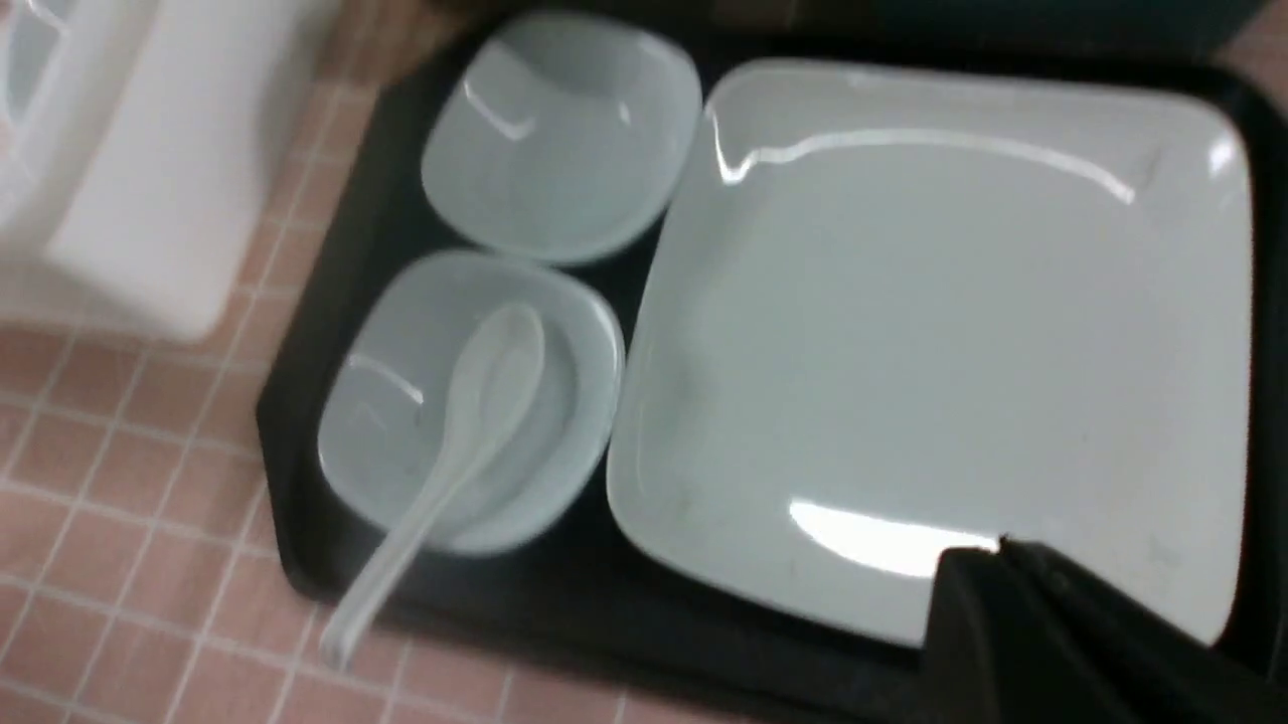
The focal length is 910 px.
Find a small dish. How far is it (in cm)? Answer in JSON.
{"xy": [560, 137], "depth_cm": 49.5}
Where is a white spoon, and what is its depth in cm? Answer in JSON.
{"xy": [503, 355], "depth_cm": 45.2}
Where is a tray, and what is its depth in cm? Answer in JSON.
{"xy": [575, 604], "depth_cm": 39.7}
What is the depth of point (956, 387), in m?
0.407
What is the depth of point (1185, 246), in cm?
40.7
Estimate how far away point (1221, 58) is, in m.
0.444
